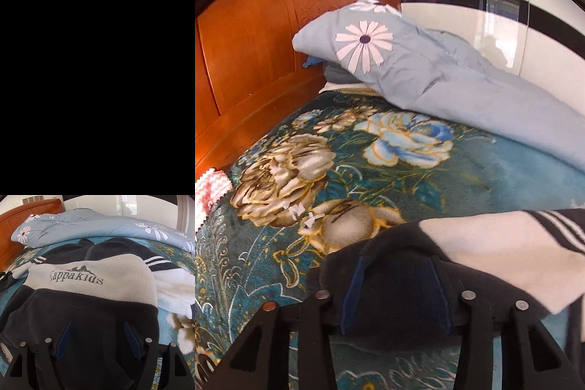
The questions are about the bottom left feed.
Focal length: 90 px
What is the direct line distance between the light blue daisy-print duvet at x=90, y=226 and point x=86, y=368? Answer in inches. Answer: ~23.2 in.
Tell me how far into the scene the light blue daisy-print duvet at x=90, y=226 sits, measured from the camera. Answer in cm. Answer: ~43.4 cm.
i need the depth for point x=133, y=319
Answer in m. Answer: ~0.103 m.
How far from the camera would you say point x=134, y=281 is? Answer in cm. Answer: ~12.7 cm.
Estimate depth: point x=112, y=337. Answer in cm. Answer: ~10.1 cm.
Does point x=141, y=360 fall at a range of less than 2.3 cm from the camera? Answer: Nope.
